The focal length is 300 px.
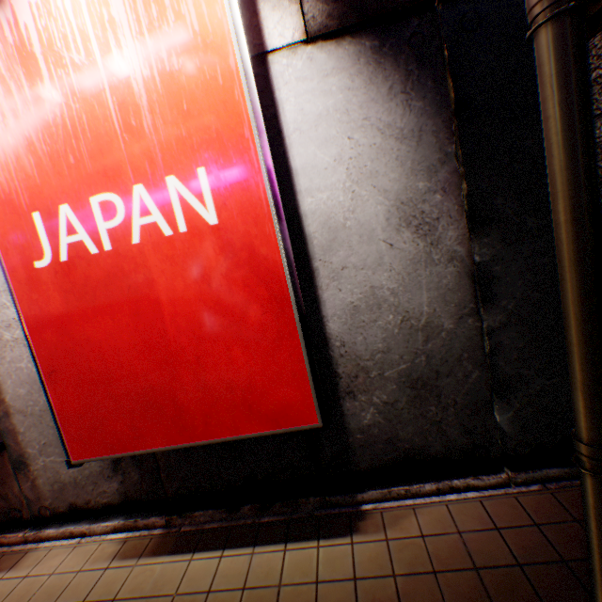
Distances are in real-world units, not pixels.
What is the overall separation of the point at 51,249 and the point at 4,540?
4.20 metres

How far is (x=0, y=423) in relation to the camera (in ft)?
12.8

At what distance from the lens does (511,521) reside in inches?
113

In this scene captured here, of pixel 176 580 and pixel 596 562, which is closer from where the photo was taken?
pixel 596 562

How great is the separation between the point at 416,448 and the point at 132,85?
14.7ft

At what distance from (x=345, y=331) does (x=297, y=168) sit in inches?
70.0

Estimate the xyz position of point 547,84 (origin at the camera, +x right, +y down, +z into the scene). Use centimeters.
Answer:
(128, -113, 156)

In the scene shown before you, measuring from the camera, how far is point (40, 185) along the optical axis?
2.66m

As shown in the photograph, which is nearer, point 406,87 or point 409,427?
point 406,87

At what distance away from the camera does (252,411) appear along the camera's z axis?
280 centimetres

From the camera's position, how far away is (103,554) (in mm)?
3525

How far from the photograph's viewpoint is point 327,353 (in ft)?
11.0

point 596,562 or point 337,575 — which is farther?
point 337,575

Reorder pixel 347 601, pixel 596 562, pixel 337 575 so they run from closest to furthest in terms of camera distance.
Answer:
pixel 596 562 → pixel 347 601 → pixel 337 575

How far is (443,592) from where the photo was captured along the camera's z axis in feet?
7.98

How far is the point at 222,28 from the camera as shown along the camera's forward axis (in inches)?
91.8

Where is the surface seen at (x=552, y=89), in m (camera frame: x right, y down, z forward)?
(1.30, -1.09, 1.55)

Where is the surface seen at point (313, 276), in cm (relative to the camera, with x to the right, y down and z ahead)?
(14, -27, 326)

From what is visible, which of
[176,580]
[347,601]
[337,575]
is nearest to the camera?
[347,601]

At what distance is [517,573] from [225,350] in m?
3.04

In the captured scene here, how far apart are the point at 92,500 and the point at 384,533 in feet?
12.1

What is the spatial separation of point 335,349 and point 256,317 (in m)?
1.10

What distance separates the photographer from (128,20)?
2.38 meters
